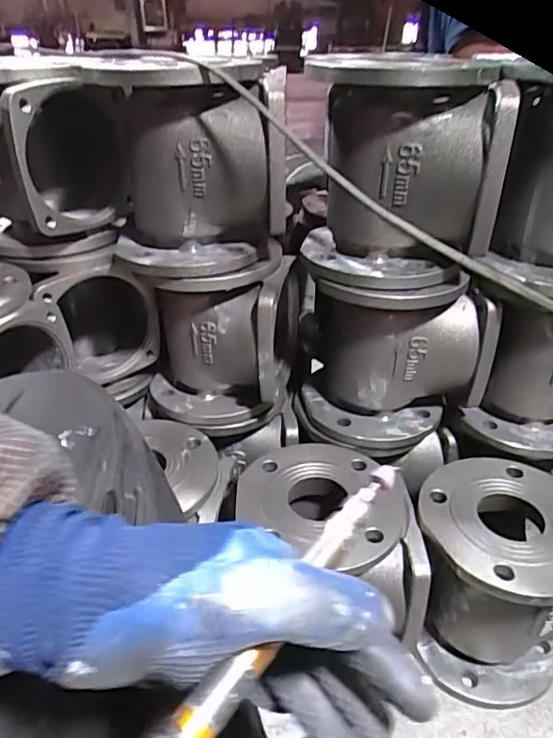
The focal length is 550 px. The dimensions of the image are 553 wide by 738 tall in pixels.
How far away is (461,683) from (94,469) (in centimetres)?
51.0

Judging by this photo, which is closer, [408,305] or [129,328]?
[408,305]

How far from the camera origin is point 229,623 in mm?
193

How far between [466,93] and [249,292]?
0.284m

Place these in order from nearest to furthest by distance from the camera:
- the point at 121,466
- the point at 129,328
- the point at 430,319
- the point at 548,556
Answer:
the point at 121,466 < the point at 548,556 < the point at 430,319 < the point at 129,328

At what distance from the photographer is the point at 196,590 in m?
0.195

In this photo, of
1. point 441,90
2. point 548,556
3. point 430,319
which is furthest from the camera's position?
point 430,319

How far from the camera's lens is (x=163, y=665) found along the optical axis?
20.2 centimetres

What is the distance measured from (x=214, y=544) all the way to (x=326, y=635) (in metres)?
0.053

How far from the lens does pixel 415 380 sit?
0.627 m

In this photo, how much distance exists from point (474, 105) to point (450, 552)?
0.403 m

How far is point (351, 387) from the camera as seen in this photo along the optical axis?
65.0 centimetres

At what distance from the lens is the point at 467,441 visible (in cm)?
69.9

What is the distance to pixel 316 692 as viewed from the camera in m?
0.262

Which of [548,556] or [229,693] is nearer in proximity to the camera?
[229,693]

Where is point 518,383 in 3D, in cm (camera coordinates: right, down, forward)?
(27.5, 1.7, 61.9)

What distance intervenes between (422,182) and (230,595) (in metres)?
0.422

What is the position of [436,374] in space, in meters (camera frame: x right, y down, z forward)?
(0.182, 0.006, 0.621)

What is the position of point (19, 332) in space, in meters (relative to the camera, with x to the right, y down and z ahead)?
(-0.267, -0.038, 0.566)

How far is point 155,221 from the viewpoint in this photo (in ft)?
1.862

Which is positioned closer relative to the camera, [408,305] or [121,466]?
[121,466]

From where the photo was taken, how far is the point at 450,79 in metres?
0.443
